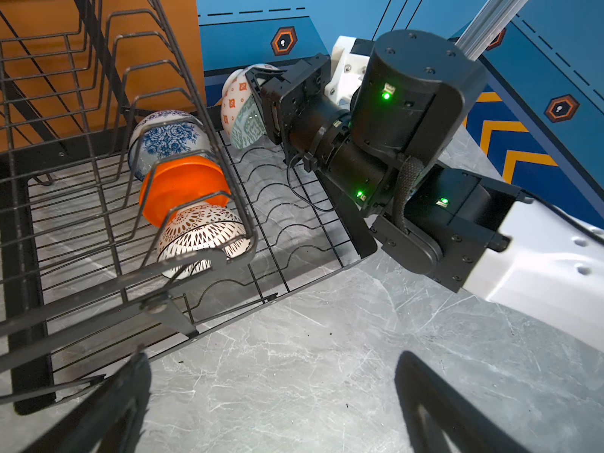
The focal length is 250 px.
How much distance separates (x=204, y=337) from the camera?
1.052 ft

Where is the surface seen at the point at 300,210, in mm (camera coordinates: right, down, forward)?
(-5, -26, 425)

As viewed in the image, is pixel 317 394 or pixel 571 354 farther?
pixel 571 354

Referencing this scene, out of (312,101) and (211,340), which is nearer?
(312,101)

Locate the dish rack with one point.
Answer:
(20, 251)

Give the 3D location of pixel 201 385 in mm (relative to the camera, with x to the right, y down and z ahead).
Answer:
(-124, 182, 301)

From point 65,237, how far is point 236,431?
1.072ft

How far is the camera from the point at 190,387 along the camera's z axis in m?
0.297

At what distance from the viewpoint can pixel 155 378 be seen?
29.1 cm

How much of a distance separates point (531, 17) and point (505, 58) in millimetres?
65

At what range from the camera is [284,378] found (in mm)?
329

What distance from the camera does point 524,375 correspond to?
0.421 m

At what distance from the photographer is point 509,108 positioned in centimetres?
59.6

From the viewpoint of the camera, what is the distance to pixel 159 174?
0.883 feet

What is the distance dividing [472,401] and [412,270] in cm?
30.3

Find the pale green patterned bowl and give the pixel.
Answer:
[239, 113]

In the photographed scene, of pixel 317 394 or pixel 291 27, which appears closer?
pixel 317 394

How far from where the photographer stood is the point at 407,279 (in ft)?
1.410

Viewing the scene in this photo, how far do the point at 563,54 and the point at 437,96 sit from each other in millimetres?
572
